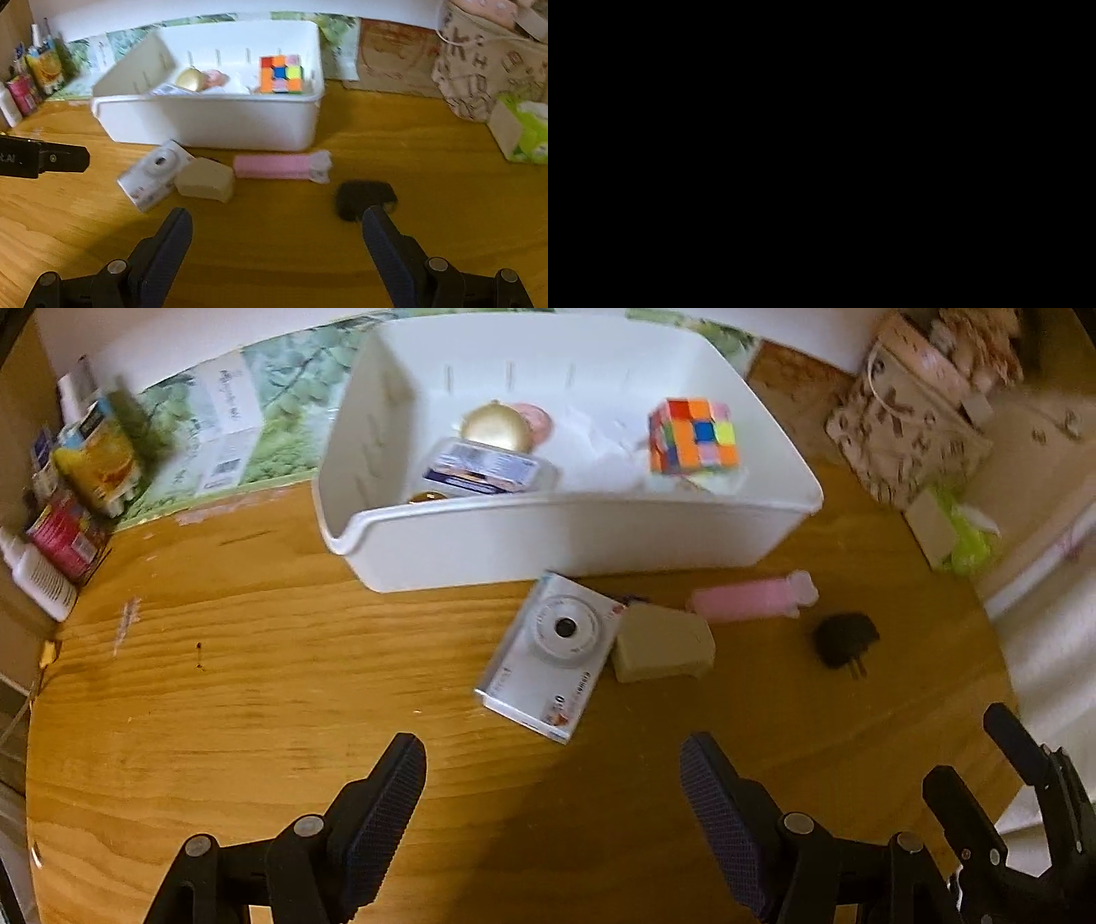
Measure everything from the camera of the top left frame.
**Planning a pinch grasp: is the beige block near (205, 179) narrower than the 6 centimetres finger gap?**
Yes.

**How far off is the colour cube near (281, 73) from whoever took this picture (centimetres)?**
35.0 centimetres.

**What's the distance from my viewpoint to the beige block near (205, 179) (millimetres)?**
268 millimetres.

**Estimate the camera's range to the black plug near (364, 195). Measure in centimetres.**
24.6 centimetres.

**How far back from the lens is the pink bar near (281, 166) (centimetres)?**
28.2 centimetres.

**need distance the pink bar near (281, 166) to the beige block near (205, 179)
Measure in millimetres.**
81 millimetres.

